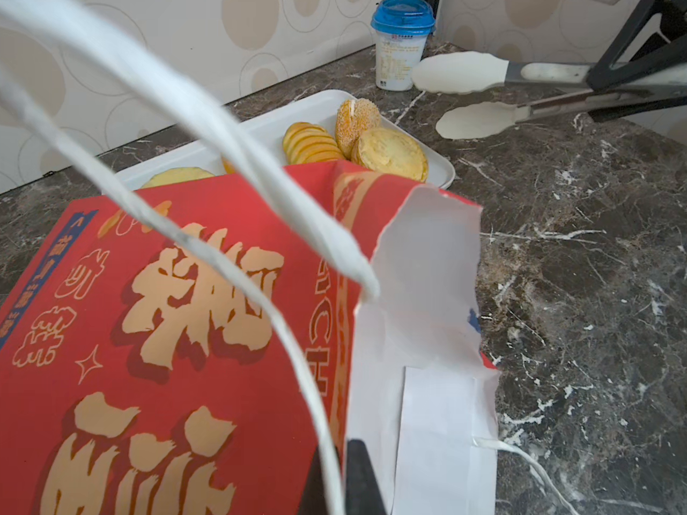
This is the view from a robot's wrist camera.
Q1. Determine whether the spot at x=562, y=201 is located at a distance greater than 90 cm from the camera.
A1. no

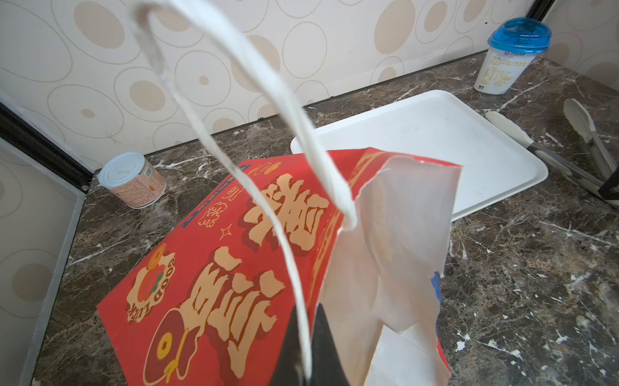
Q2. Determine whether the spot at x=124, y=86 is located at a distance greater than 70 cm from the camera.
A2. no

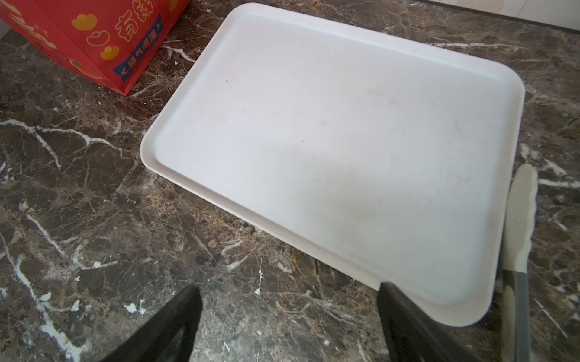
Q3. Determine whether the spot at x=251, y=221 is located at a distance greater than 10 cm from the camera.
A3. yes

